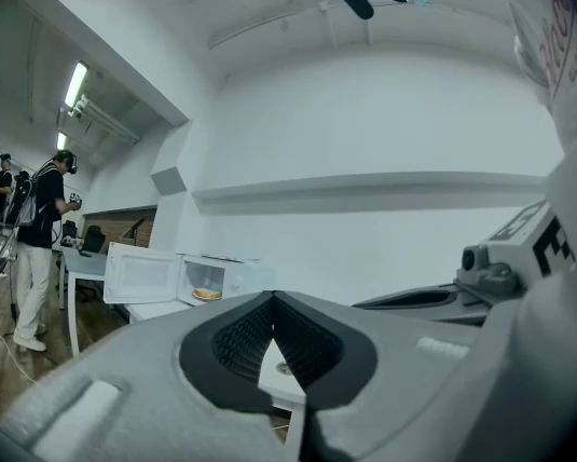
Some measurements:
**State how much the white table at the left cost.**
The photo doesn't show what the table cost, so I can't tell.

**Please tell me the depth of the food seen at column 207, row 294 as seen from the camera.**
720 mm

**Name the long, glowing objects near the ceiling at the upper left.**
They are lit tube-style ceiling lights.

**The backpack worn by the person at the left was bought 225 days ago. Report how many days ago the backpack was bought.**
The backpack was bought 225 days ago.

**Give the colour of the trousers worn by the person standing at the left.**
The trousers are white.

